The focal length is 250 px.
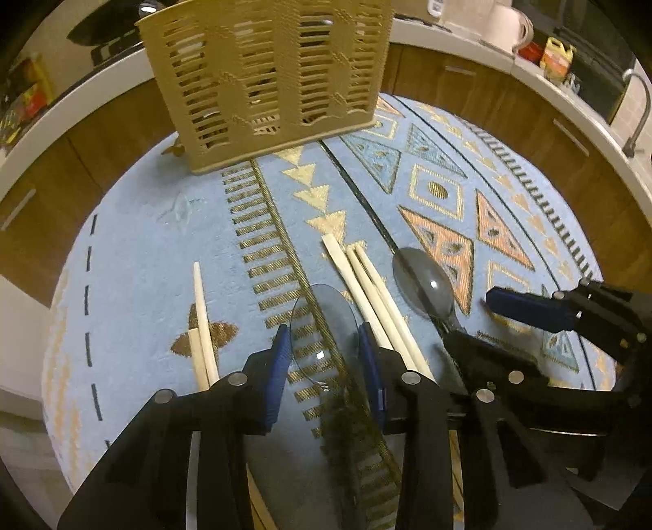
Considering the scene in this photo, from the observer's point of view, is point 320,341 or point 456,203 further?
point 456,203

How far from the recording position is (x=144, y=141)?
271 millimetres

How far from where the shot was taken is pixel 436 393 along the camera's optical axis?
0.07m

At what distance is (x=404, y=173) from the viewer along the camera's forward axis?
0.18m

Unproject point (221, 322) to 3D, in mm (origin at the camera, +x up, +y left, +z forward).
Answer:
(-29, 58, 130)

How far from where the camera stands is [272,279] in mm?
142

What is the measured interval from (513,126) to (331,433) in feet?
2.93

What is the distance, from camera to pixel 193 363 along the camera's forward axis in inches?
4.67

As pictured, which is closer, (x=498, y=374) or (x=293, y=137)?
(x=498, y=374)

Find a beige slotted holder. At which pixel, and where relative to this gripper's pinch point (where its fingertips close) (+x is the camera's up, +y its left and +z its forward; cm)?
(265, 78), offset (16.7, 4.1, 0.1)

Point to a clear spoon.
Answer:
(326, 326)

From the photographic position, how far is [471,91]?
465 millimetres

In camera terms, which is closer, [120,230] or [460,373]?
[460,373]

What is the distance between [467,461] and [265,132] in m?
0.23

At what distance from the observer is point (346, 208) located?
0.545ft

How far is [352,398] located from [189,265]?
0.410ft

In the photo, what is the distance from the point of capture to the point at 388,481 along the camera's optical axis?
9.3 cm

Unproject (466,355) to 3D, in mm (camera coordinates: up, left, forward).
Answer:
(-41, -68, 102)
